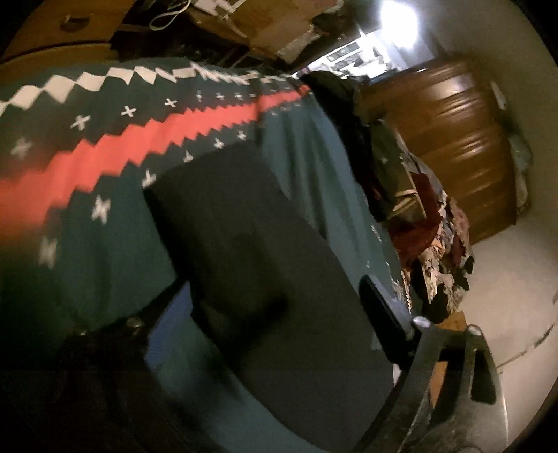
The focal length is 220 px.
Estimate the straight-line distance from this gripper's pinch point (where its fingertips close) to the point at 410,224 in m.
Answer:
1.492

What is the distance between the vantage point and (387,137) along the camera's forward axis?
2.173ft

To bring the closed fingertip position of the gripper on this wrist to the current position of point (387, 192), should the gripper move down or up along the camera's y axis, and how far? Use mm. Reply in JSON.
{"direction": "up", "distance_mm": 142}

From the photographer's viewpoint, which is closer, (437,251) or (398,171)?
(398,171)

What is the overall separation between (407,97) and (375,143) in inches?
50.36

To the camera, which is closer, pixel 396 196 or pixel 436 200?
pixel 396 196

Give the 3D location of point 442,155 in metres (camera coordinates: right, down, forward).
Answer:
(1.470, -0.569, 1.368)

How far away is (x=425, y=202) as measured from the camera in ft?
3.829

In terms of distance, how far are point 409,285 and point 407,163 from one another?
88.2cm

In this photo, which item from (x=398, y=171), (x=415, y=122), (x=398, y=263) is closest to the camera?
(x=398, y=171)

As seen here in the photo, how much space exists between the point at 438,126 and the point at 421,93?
0.312m

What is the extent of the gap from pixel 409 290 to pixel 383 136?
41.94 inches

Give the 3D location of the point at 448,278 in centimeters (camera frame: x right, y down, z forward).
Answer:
(147.8, 49.5, 130.4)

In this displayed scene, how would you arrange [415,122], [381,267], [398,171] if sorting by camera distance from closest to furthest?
1. [381,267]
2. [398,171]
3. [415,122]

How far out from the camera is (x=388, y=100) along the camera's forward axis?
1.369 meters

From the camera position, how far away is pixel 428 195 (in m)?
1.145

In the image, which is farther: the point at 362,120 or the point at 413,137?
the point at 413,137

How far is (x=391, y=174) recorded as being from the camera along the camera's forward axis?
0.705 meters

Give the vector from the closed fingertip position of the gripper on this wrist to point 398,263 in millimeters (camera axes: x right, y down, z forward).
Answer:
(745, 222, 968)

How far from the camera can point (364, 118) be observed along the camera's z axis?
618mm

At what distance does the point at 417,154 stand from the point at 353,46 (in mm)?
1500

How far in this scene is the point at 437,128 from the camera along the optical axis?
4.229ft

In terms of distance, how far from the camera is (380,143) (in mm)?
637

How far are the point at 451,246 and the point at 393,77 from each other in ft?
5.015

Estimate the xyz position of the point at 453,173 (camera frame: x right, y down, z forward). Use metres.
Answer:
(1.623, -0.427, 1.379)

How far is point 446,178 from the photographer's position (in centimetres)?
142.9
